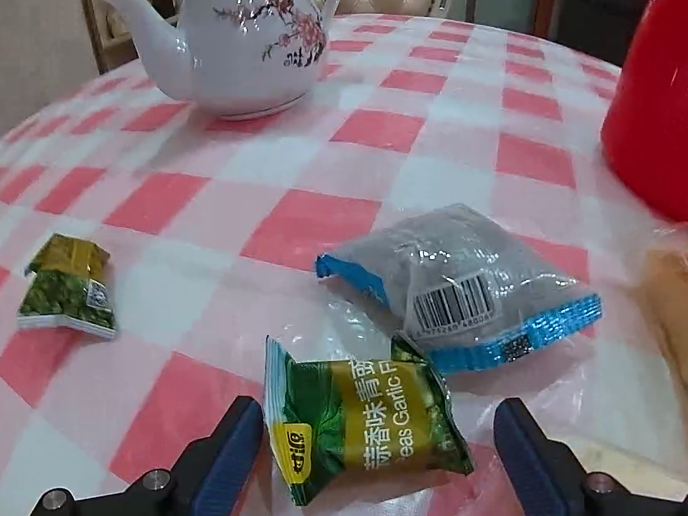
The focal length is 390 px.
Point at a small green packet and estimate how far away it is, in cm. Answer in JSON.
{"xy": [332, 415], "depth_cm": 10.0}
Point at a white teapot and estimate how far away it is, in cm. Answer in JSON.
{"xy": [244, 54], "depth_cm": 21.0}
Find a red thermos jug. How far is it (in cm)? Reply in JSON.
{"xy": [683, 127], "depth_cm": 16.9}
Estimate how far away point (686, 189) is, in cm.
18.4
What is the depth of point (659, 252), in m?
0.14
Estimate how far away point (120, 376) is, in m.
0.13
